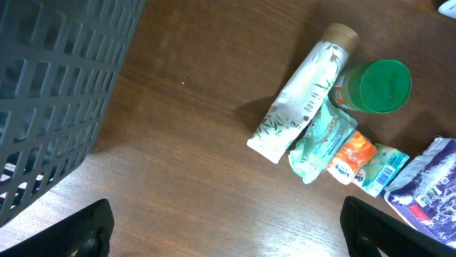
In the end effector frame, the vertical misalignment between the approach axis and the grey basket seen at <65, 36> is 5.9 centimeters up.
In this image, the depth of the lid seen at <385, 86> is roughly 28.0 centimeters.
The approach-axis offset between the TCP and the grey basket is 11.3 centimeters.
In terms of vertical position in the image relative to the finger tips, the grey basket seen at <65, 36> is further up.
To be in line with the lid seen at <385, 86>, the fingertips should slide 19.3 centimeters right.
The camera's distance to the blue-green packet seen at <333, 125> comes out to 33.0 centimeters.
